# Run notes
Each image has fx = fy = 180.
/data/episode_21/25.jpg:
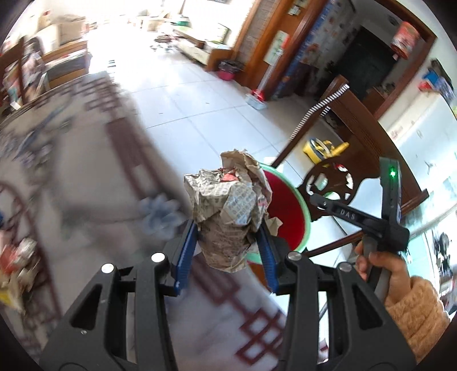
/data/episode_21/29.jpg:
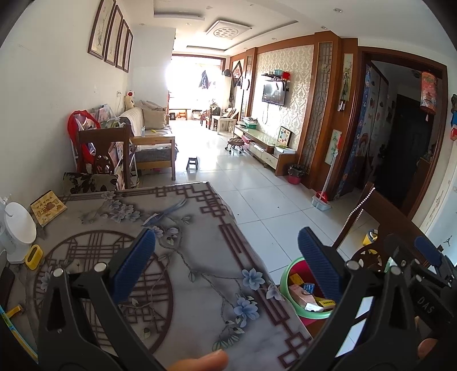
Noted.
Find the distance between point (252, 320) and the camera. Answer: About 28.3 cm
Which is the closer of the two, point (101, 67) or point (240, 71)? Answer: Point (101, 67)
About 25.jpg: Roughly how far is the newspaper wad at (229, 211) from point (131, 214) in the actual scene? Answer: About 17.6 cm
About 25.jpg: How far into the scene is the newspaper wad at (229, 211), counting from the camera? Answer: About 9.0 cm
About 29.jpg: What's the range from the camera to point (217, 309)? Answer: About 30.5 cm
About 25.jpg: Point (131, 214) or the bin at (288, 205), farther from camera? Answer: The bin at (288, 205)
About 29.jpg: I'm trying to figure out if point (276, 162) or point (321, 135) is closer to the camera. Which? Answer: Point (321, 135)
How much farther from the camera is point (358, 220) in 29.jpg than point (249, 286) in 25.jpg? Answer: 160.8 cm
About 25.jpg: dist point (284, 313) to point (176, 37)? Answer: About 345.2 cm
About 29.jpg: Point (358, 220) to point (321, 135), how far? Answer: About 127.0 cm
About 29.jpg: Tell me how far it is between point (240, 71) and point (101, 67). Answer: About 389.3 cm
